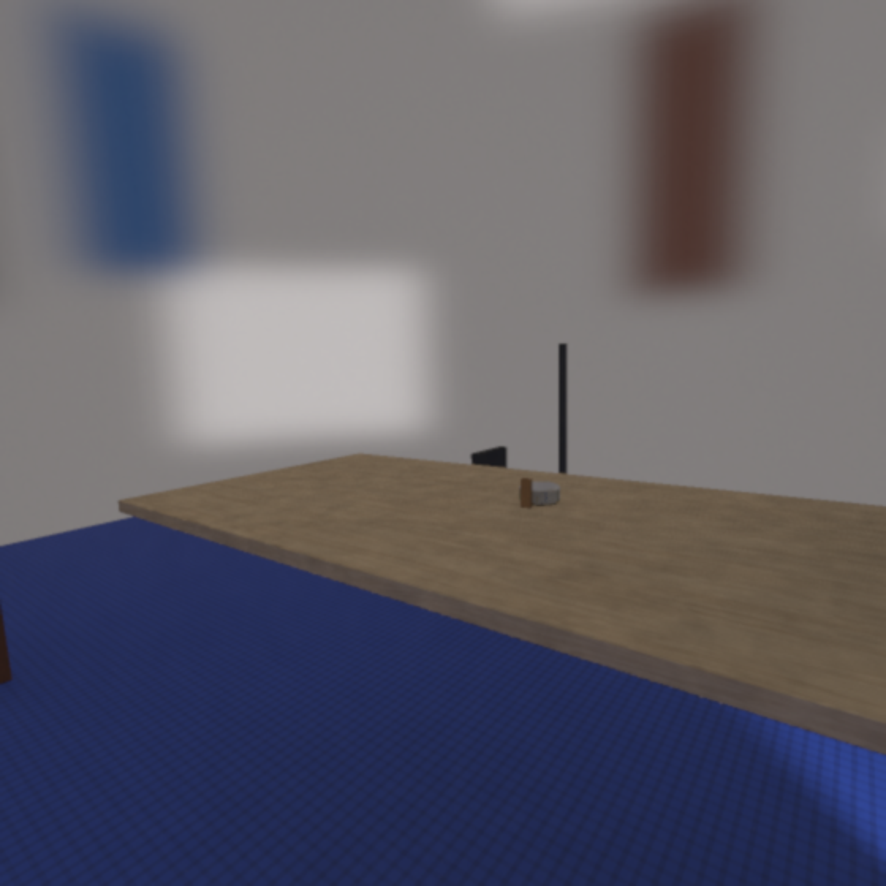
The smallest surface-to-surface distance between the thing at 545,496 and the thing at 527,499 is 1.0 cm.
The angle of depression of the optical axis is 8°.
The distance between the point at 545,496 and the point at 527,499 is 3.9 cm.
